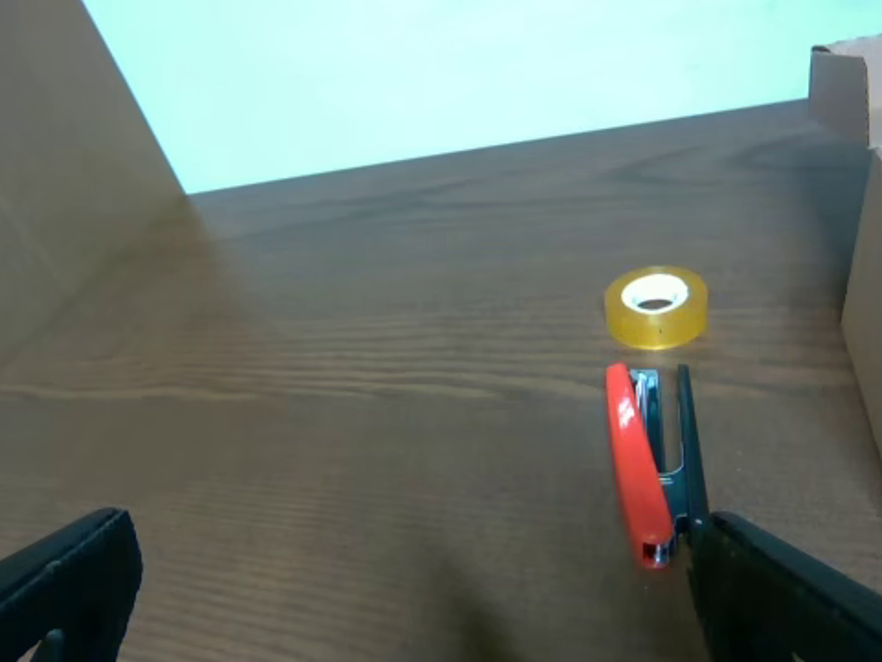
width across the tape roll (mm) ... 53
